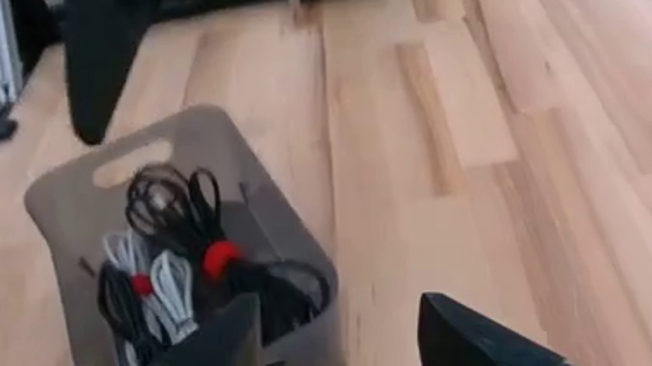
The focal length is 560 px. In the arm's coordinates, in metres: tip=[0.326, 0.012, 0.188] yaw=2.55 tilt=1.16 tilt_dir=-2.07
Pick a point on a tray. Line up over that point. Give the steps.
Tray: at (73, 202)
Spot straight below the gripper: below the image
Gap right in the image ≈ -0.187 m
Gap up in the image ≈ 0.205 m
Image right, in the arm's axes = (cos(yaw), sin(yaw)) = (cos(2.55), sin(2.55)) = (-0.830, 0.558)
Image up, in the arm's axes = (-sin(yaw), cos(yaw)) = (-0.558, -0.830)
Move = gap right × image right + gap up × image up = -0.187 × (-0.830, 0.558) + 0.205 × (-0.558, -0.830) = (0.041, -0.274) m
Goal = tip + move = (0.326, 0.012) + (0.041, -0.274) = (0.367, -0.262) m
Distance to move = √(0.041² + (-0.274)²) = 0.277 m
Lined up already (within 0.02 m)? 0.277 ≥ 0.02, so no
